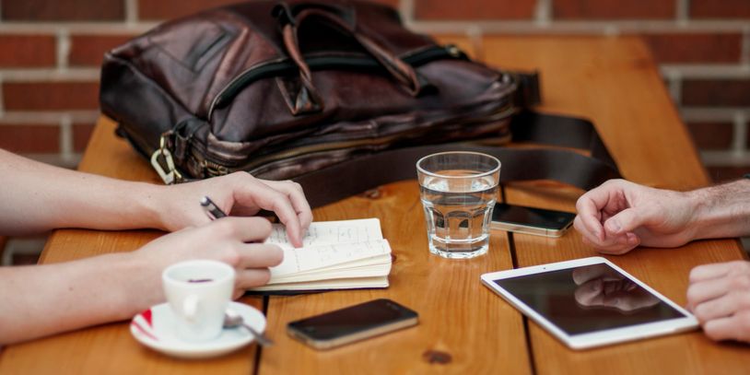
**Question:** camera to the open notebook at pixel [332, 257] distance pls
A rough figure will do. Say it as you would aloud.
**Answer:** One hundred forty-two centimetres

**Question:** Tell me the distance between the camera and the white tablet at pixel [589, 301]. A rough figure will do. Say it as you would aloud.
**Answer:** One hundred thirty-seven centimetres

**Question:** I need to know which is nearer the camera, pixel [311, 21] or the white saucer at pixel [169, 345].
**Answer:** The white saucer at pixel [169, 345]

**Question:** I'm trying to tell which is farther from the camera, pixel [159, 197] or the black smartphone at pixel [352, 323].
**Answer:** Pixel [159, 197]

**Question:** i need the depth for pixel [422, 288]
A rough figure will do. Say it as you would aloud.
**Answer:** One hundred forty-two centimetres

